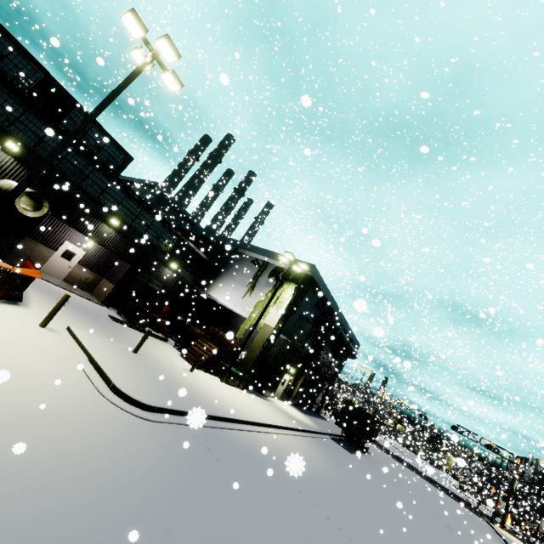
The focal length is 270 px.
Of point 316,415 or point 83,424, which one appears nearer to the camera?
point 83,424

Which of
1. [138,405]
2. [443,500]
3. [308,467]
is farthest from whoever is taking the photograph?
[443,500]

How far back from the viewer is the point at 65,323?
36.8 ft

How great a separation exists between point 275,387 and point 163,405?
688 inches

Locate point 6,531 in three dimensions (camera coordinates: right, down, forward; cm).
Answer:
(-316, 309, 324)

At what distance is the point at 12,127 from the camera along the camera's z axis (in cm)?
1401

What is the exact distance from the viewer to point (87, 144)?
19000 millimetres

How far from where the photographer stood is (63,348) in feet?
28.9

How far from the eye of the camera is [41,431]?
5.06 meters

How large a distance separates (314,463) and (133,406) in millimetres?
10135

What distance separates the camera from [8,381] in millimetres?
5871

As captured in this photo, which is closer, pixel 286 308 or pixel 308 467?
pixel 308 467

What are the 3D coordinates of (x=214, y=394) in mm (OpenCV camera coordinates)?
(-2905, 6220, 13773)

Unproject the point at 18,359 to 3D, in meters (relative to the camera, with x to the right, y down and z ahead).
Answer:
(-6.40, 2.22, 6.86)

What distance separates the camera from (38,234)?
17484 mm

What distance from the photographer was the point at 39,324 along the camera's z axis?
9414 mm

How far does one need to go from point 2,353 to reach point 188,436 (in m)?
5.37

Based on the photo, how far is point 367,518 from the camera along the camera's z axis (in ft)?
35.2

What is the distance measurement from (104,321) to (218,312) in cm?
1455

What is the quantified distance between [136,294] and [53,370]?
44.5 feet

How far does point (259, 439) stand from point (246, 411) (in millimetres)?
2228

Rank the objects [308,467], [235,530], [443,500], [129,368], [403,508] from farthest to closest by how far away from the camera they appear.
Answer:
[443,500], [403,508], [308,467], [129,368], [235,530]

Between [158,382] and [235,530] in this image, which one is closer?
[235,530]
